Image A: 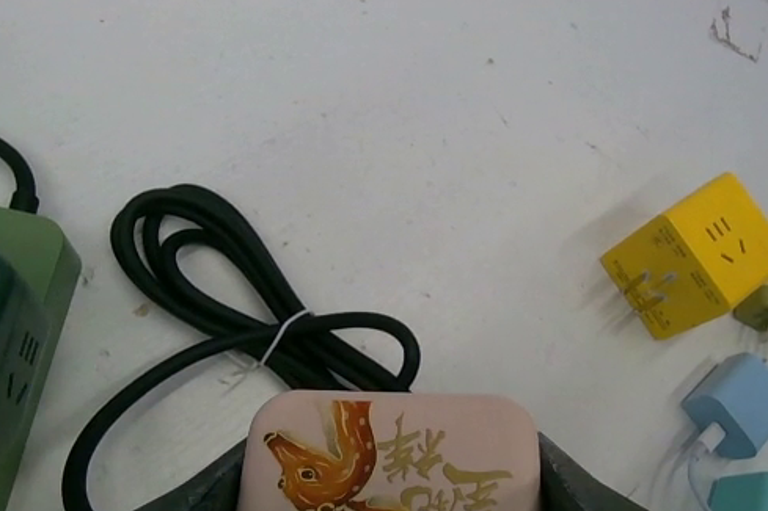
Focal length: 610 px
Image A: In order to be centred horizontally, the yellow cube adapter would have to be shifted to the left.
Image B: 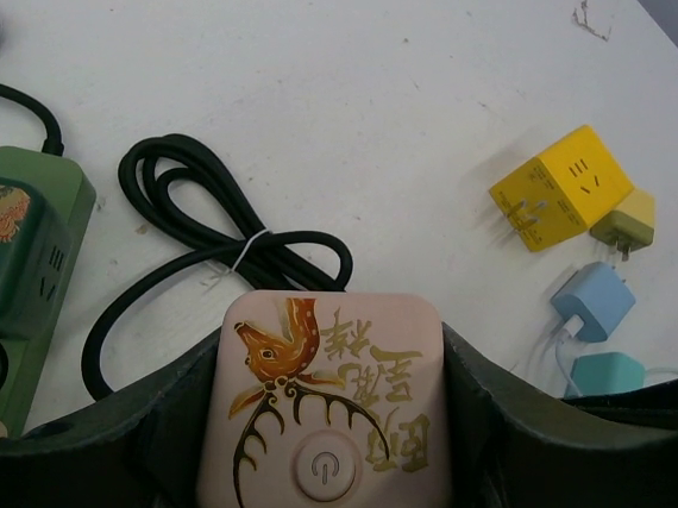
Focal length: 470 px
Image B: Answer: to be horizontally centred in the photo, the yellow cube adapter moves left.
